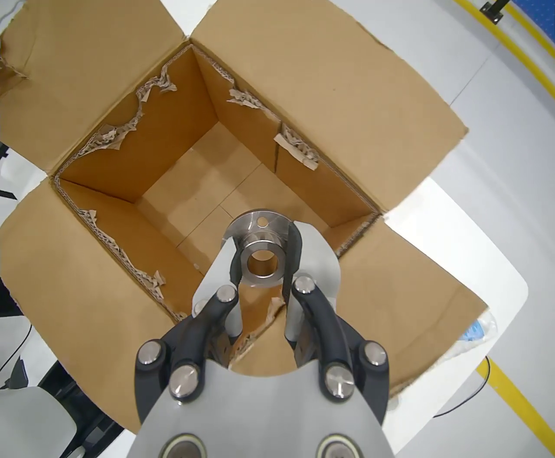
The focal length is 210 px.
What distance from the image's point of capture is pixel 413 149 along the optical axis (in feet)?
0.672

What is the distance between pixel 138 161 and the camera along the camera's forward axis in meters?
0.311

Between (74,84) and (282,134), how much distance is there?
0.743ft

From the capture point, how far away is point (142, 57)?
0.214 metres

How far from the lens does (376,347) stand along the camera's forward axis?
72mm

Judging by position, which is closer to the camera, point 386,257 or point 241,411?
point 241,411

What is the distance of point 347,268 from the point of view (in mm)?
215

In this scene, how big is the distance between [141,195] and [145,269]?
0.197 m

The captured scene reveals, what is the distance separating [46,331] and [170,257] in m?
0.156

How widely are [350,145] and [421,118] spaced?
76 mm

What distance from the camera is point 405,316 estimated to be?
194 mm

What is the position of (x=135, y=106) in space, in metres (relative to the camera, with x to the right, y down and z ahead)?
(-0.163, -0.147, 0.241)

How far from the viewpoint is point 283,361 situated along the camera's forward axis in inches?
8.24

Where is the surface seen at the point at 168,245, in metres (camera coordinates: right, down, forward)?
(-0.175, 0.029, 0.355)

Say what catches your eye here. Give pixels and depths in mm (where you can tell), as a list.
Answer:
- clear water bottle (477, 329)
- steel flanged hub (256, 223): 126 mm

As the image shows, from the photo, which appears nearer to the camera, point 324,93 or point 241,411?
point 241,411

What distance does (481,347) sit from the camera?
1.210 feet

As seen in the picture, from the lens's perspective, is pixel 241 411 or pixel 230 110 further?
pixel 230 110
